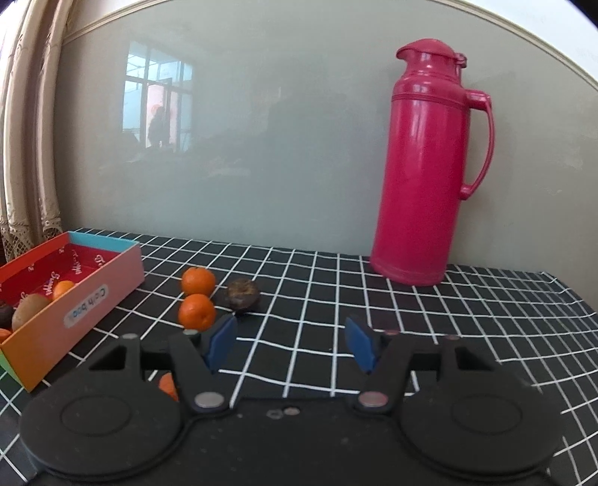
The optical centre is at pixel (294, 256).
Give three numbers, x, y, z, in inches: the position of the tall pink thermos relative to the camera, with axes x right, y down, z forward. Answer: 7.6, -4.8, 13.7
